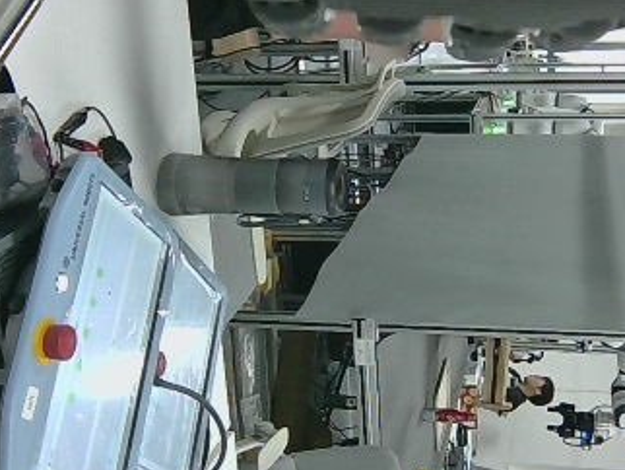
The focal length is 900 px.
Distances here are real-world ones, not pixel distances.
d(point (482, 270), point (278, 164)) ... 1.236 m.
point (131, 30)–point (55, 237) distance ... 0.386 m.
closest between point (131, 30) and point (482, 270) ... Point (131, 30).
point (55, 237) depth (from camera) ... 0.778 m.
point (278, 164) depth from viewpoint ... 1.173 m.
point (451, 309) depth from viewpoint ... 2.094 m.
